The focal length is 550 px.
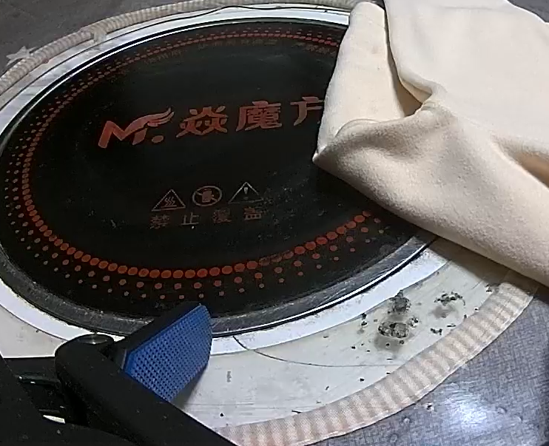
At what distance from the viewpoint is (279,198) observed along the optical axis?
211 millimetres

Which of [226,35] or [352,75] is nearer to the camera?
[352,75]

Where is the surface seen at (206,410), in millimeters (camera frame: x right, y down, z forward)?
(-20, 51, 146)

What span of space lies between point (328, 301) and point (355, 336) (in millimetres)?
16

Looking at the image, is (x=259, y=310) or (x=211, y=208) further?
(x=211, y=208)

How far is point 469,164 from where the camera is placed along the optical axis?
0.589 feet

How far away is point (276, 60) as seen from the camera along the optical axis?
294 mm

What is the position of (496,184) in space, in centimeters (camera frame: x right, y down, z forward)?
(7.3, -1.2, 17.1)

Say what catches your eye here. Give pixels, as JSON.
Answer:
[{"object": "round black glass hotplate", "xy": [149, 188]}]

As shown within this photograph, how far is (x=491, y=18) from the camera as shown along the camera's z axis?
0.282 metres

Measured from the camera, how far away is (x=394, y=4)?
0.995 ft

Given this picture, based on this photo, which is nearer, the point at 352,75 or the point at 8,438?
the point at 8,438

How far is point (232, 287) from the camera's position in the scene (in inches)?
7.10

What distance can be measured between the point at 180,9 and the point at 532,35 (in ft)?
0.764

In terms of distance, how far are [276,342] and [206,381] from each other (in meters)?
0.024

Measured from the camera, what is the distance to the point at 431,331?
155mm

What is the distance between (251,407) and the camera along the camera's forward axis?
0.145 m

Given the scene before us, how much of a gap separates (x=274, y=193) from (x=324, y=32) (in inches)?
5.79
